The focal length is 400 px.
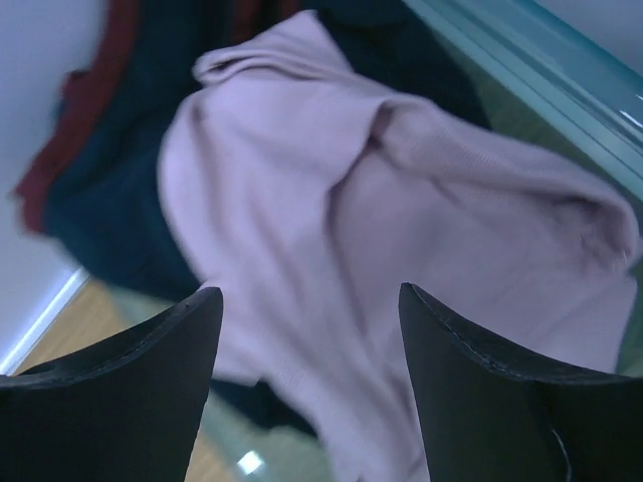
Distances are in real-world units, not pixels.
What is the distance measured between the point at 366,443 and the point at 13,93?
261mm

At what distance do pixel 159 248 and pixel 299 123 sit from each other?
11.0cm

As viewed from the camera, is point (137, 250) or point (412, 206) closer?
point (412, 206)

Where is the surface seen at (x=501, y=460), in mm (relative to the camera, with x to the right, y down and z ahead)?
(30, 37, 67)

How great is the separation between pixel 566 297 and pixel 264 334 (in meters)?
0.144

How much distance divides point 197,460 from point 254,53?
292 millimetres

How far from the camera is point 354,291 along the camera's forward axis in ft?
0.674

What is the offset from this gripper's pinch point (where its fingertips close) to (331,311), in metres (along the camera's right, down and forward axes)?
(0.009, 0.015, 0.051)

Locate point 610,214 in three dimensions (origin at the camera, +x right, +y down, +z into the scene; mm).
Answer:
(123, -13, 168)

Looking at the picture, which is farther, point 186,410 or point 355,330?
point 355,330

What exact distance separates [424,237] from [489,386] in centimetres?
13.7

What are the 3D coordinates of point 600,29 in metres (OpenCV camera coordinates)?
(0.115, -0.089, 0.163)

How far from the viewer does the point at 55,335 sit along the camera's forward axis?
14.27 inches

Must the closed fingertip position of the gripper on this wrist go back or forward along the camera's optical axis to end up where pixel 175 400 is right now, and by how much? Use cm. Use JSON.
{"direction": "back", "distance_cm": 4.7}

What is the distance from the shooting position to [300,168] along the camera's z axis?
8.22 inches

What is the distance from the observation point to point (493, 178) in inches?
7.27

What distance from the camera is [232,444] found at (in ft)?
0.967

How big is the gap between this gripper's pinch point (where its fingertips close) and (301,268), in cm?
5.6

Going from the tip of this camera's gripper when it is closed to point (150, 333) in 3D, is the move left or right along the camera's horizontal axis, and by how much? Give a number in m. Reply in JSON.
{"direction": "left", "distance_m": 0.037}

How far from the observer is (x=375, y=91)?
19.9cm

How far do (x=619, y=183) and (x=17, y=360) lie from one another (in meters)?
0.497

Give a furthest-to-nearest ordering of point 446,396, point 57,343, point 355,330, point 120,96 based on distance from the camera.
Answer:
point 57,343
point 120,96
point 355,330
point 446,396

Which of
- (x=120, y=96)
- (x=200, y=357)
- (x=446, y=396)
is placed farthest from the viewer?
(x=120, y=96)

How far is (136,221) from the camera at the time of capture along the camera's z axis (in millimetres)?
232

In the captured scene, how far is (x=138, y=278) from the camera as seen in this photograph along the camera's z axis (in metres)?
0.233

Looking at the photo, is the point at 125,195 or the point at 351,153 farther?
the point at 125,195

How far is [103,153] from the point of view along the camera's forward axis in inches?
9.06
